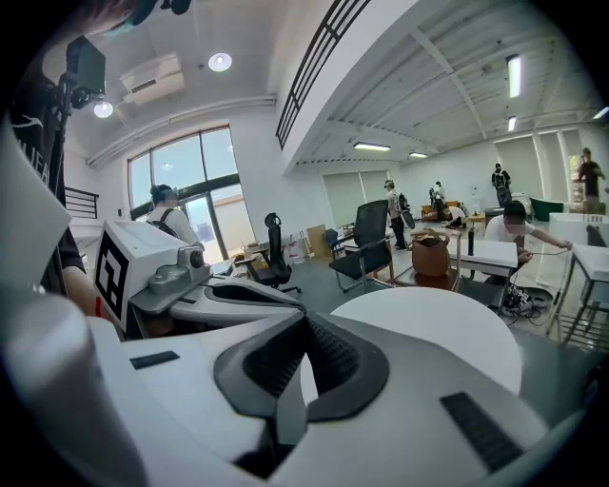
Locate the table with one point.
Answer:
(447,334)

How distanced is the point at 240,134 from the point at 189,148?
1.60 meters

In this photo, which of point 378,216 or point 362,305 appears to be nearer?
point 362,305

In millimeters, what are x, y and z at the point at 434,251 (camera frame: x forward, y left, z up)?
(707, -784, -66)

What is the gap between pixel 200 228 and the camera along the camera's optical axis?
3432mm

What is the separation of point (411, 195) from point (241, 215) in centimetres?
674.6

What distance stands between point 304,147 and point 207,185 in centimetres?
286.3

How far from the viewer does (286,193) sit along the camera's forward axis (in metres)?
3.97

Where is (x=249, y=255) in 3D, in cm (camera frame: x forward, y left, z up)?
(323.0, 131.8, -34.2)

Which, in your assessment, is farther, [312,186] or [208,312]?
[312,186]

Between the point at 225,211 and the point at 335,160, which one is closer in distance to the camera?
the point at 225,211

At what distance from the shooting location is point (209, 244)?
352.7 cm

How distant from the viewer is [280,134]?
11.404 feet

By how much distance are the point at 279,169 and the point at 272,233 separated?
3.04 m

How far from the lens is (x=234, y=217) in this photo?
3.75 meters

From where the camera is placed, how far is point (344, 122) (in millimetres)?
2277

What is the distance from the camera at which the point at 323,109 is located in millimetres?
1539

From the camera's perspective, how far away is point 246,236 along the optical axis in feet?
12.67
